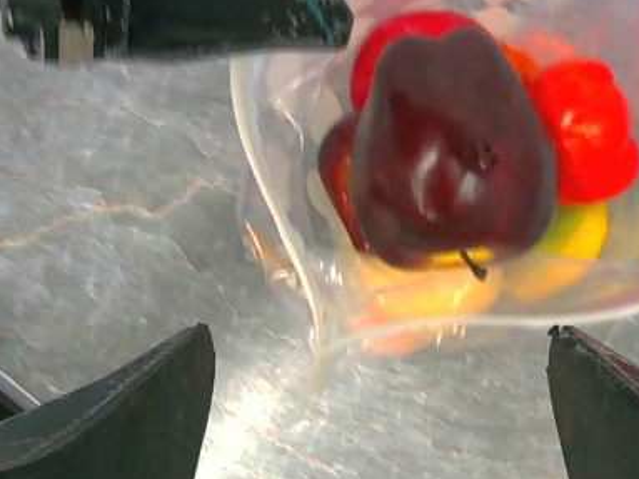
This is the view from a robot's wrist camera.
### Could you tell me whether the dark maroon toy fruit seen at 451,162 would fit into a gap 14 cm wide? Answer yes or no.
Yes.

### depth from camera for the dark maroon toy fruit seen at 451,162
Estimated at 20.7 cm.

